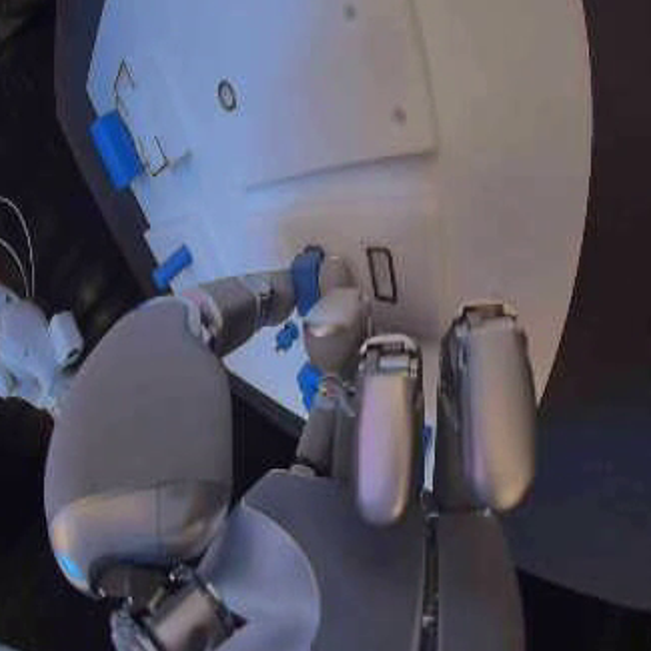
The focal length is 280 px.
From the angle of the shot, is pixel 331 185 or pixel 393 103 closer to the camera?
pixel 393 103

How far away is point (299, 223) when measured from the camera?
0.14 meters

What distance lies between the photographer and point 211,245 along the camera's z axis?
0.666ft

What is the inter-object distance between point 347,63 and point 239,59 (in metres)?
0.05

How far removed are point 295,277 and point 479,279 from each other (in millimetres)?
84

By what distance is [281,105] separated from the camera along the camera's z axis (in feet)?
0.32

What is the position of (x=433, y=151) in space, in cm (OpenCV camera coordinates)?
(3.8, -4.6, 8.2)

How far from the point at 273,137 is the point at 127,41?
0.474ft

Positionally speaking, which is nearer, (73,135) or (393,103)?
(393,103)

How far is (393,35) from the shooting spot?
0.06 m

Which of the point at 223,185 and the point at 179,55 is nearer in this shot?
the point at 179,55

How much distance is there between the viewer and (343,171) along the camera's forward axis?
4.19 inches

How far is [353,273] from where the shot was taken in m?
0.13

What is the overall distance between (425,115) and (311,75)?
42mm

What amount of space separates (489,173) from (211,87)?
0.419ft

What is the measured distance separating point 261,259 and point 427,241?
0.11m

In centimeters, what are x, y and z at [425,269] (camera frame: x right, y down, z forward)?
(4.2, -1.8, 11.0)

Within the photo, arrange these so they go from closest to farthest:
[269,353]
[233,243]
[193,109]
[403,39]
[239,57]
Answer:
[403,39]
[239,57]
[193,109]
[233,243]
[269,353]

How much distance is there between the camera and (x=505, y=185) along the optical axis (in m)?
0.08

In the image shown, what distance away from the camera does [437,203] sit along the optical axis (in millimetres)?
93

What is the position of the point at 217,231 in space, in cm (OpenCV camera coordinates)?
(-8.0, -5.7, 18.8)

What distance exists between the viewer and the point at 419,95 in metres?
0.07

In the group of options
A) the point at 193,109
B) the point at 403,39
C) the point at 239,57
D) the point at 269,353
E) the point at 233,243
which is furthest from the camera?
the point at 269,353
